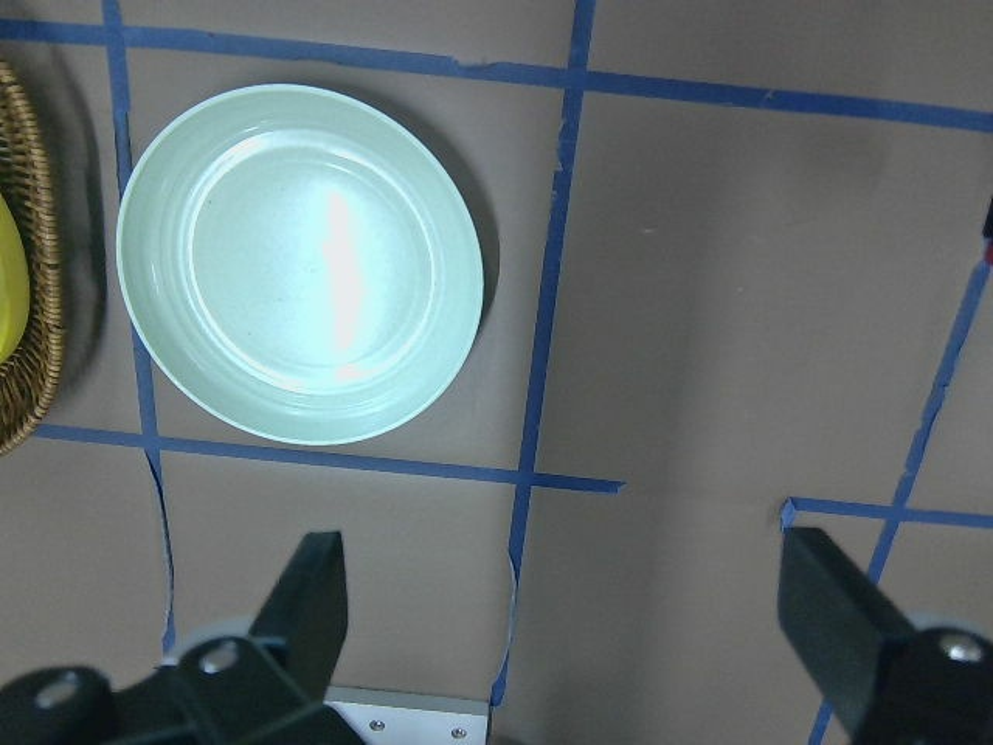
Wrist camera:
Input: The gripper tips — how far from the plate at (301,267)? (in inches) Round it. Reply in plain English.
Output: Roughly 11 inches.
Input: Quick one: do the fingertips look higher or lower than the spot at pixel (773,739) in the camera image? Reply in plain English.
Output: In the camera image, the fingertips appear higher than the spot at pixel (773,739).
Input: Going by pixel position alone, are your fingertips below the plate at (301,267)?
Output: Yes.
